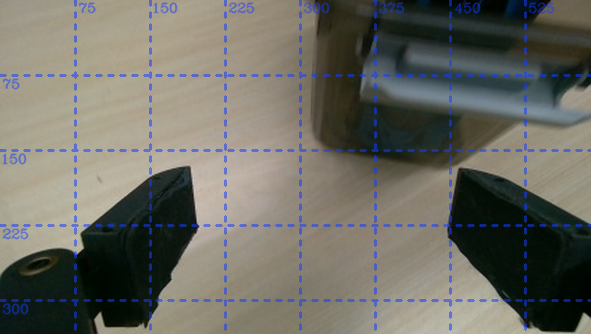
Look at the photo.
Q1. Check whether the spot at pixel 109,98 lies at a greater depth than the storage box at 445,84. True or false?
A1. True.

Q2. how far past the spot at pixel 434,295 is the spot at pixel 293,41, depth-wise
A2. About 105 millimetres further away.

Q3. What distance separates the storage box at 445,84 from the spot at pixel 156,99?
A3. Approximately 205 millimetres.

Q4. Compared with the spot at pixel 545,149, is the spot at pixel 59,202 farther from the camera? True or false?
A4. False.

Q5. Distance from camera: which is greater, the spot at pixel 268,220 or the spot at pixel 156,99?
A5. The spot at pixel 156,99, I'd say.

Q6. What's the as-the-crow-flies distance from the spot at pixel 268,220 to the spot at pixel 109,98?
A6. Around 161 millimetres, point to point.

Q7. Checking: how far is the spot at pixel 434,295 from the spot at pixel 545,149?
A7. Somewhere around 163 millimetres.

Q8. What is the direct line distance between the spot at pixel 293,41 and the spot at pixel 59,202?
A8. Straight line: 226 millimetres.

